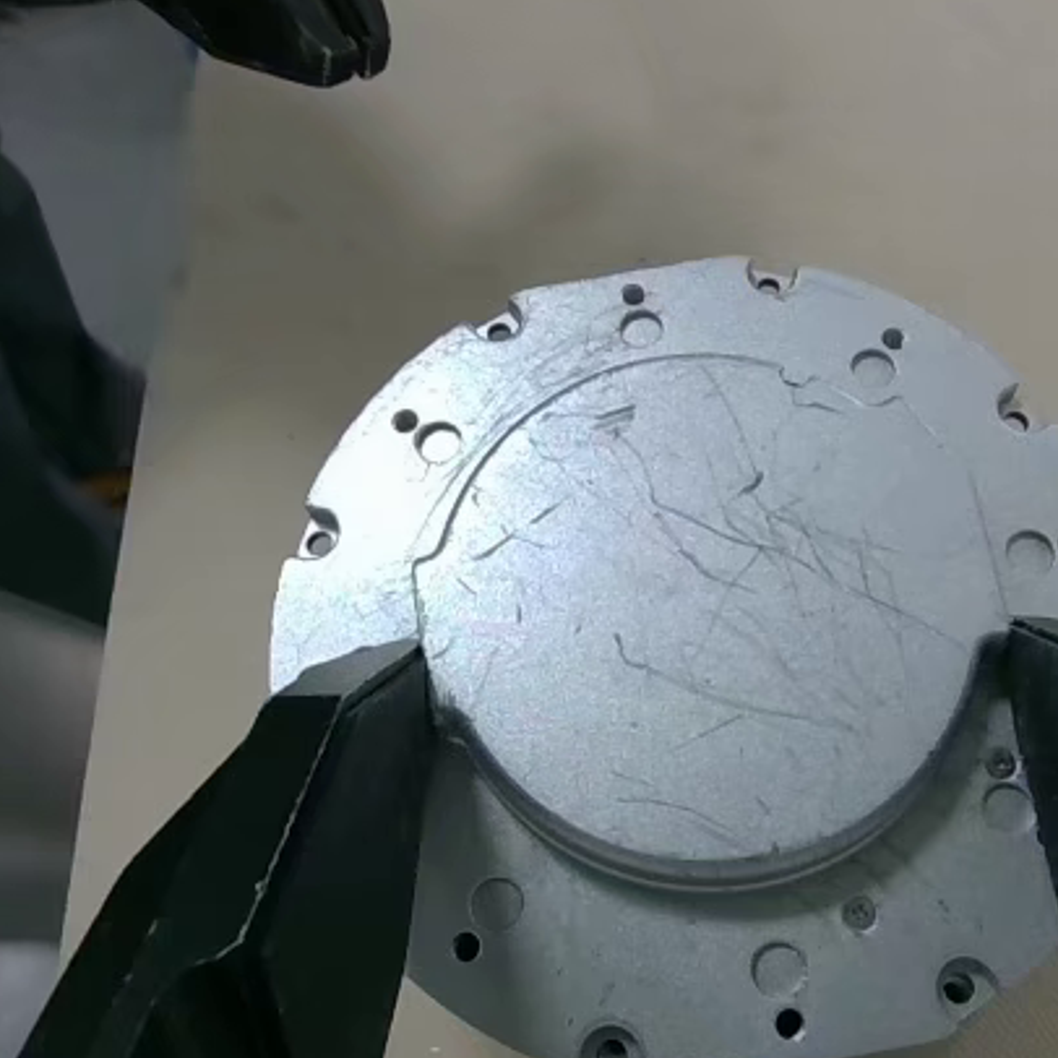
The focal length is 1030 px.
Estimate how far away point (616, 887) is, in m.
0.10
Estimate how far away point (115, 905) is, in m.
0.06
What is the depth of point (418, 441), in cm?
11.1
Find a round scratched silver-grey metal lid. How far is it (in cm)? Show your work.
Location: (707, 522)
Opposite edges: (289, 560), (1011, 754)
Size in pixels = √((1011 − 289)² + (754 − 560)²) = 748 px
Physical size ≈ 7.4 cm
Depth = focal length × physical size / size in pixels = 1030 × 7.4 / 748 = 10.2 cm
